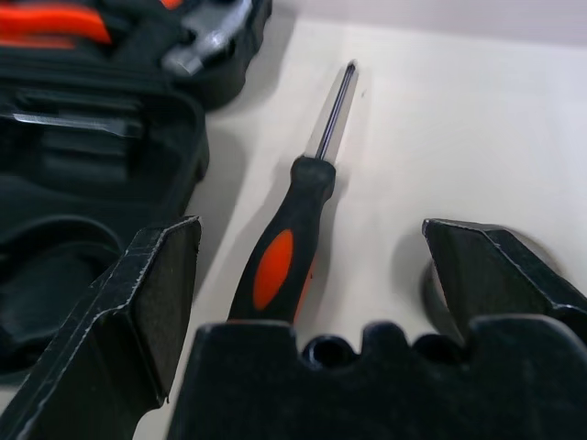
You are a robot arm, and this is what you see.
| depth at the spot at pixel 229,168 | 18.0cm |
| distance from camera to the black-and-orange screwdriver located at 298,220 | 15.2cm |
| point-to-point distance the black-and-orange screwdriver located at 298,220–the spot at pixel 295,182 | 2.2cm |
